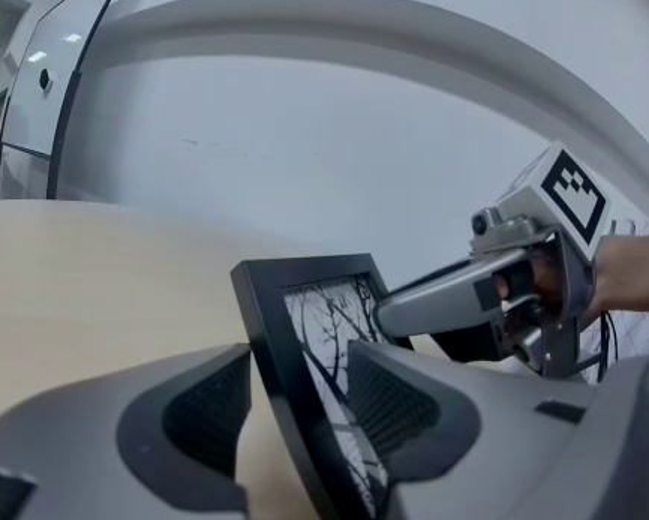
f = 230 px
Question: Which sits in front relative to the camera, the spot at 457,255 or the spot at 245,300? Format: JSON
Answer: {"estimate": "spot at 245,300"}

Question: Between the spot at 459,295 and the spot at 225,168, which is nearer the lens? Format: JSON
Answer: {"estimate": "spot at 459,295"}

Question: How far off is the spot at 233,116 from whoever took this picture in mm? Format: JSON
Answer: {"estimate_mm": 603}

Question: Is the spot at 285,277 at less than 280 mm from the camera? Format: JSON
Answer: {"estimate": true}

Question: Find the distance between the spot at 342,331 and the camera. Give it in mm. Format: JSON
Answer: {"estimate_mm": 131}

Question: I'd like to know the distance between the spot at 342,331 and the spot at 233,116. Give it in mm. Format: JSON
Answer: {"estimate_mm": 753}

